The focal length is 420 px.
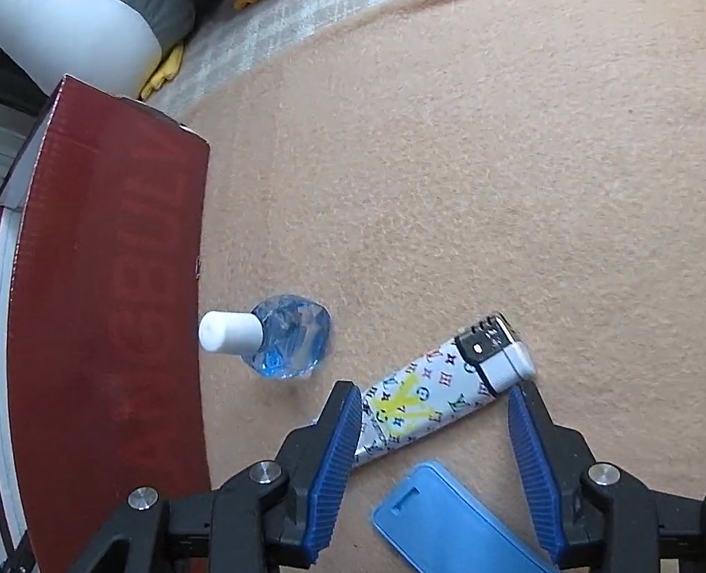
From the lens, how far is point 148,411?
0.18 metres

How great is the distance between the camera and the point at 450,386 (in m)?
0.12

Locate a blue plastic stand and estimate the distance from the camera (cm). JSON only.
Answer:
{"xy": [476, 551], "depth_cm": 11.6}

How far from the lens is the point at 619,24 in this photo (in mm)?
116

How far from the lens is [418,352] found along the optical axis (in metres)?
0.14

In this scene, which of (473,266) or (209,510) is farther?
(473,266)

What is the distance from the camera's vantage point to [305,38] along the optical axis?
0.686 feet

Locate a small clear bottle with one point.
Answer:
[273,338]

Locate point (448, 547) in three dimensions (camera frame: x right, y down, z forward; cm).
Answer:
(2.8, 8.9, 12.1)

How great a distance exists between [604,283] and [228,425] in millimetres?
172

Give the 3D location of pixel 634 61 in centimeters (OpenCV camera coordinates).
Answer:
(9.7, -8.3, 11.2)

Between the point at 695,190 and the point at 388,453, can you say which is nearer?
the point at 695,190

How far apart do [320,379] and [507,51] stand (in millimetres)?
149

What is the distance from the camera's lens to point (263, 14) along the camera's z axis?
24.2 centimetres

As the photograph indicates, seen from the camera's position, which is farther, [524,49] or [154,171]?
[154,171]

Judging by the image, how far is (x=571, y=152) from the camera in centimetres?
12.2

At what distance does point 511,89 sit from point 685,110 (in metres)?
0.07

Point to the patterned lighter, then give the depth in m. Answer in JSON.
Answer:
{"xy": [431, 396], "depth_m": 0.127}

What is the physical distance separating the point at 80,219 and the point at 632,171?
0.711 feet

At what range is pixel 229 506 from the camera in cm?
6.8
